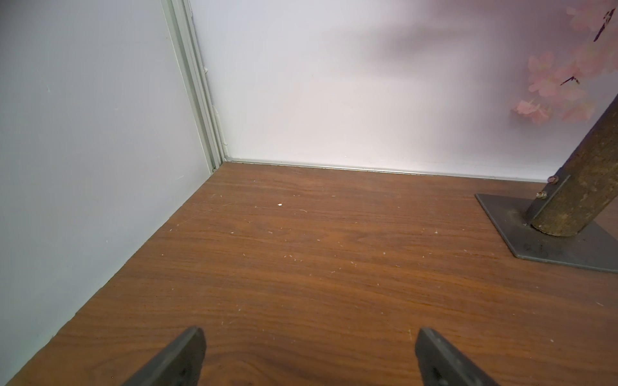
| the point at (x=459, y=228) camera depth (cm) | 30.9 |
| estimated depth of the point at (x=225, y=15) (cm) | 37.5 |
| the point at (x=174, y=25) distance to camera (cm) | 35.6 |
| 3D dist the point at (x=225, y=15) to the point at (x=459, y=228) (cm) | 49.7 |
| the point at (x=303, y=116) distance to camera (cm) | 44.8 |
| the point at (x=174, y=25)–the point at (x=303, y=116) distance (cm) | 25.0 |
